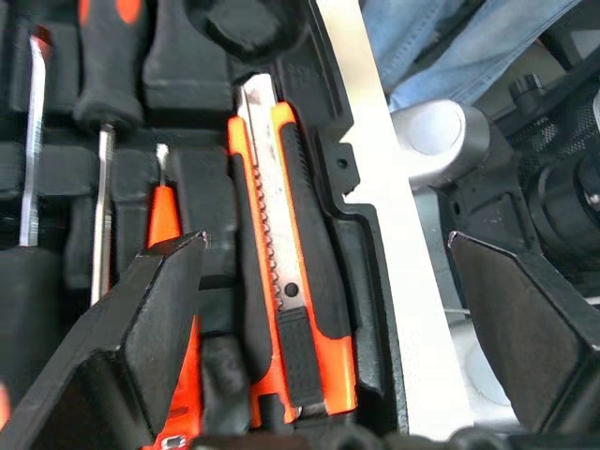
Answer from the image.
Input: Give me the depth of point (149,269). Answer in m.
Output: 0.075
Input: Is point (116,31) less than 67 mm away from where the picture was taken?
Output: Nope
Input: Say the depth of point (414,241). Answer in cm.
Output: 17.5
